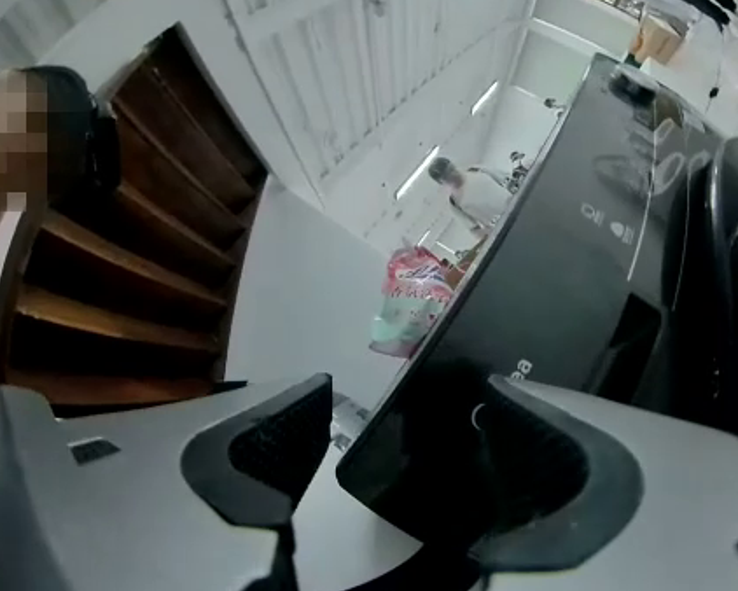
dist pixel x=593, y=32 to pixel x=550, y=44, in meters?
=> ~1.043 meters
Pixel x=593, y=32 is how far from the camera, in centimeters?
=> ~243.7 centimeters
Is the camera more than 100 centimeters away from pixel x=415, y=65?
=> Yes
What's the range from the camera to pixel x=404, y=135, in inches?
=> ~132.6 inches
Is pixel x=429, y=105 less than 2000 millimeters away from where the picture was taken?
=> No
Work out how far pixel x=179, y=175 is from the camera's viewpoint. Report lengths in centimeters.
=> ~119.5 centimeters
